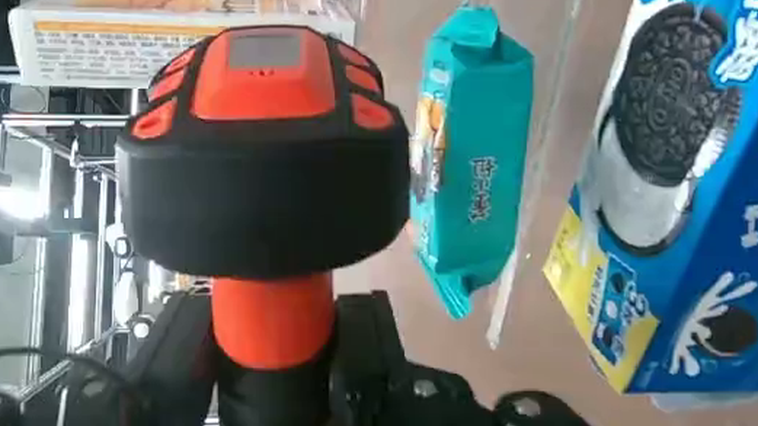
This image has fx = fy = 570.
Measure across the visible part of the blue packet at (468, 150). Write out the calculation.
Physical size ≈ 12.2 cm
Edges: (449, 312), (485, 7)
Size in the image = √((485 − 449)² + (312 − 7)²) = 307 px
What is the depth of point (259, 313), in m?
0.111
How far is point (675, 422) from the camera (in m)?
0.263
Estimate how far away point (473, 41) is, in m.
0.204
